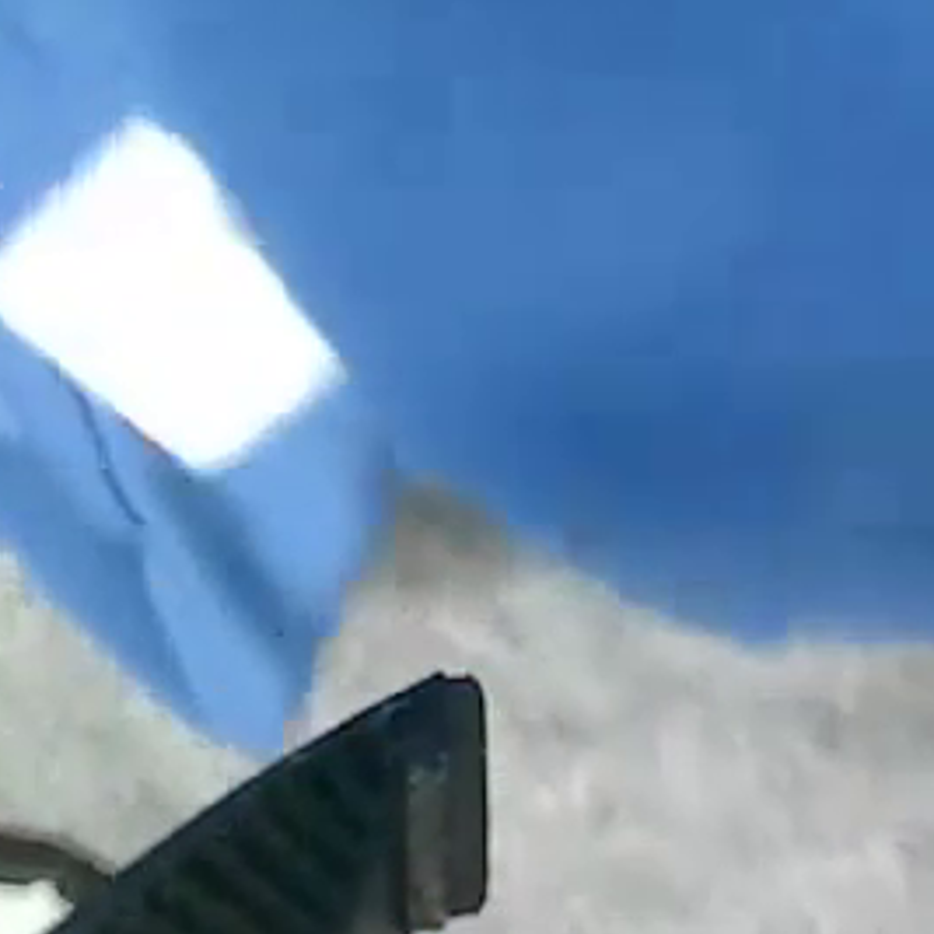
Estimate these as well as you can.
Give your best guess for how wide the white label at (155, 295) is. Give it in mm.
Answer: 32 mm
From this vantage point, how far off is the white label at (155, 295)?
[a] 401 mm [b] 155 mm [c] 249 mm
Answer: b
